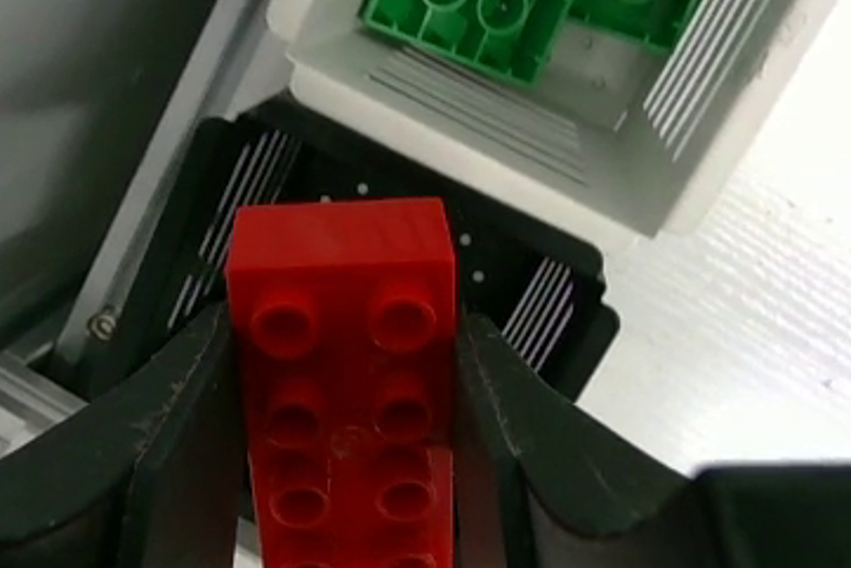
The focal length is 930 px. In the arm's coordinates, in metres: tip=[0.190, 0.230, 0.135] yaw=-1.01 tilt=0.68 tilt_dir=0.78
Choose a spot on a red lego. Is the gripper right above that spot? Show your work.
Red lego: at (340, 286)
Going straight down, the gripper lands at: (351, 330)
Error right in the image ≈ 0.003 m
Error up in the image ≈ 0.012 m
Image right, in the arm's axes = (cos(yaw), sin(yaw)) = (cos(-1.01), sin(-1.01)) = (0.532, -0.847)
Image up, in the arm's axes = (-sin(yaw), cos(yaw)) = (0.847, 0.532)
Move = error right · image right + error up · image up = 0.003 · (0.532, -0.847) + 0.012 · (0.847, 0.532) = (0.012, 0.004) m
Target = tip + move = (0.190, 0.230) + (0.012, 0.004) = (0.202, 0.234) m
Length of the move = √(0.012² + 0.004²) = 0.013 m
Lined up (within 0.02 m)? 0.013 < 0.02, so yes
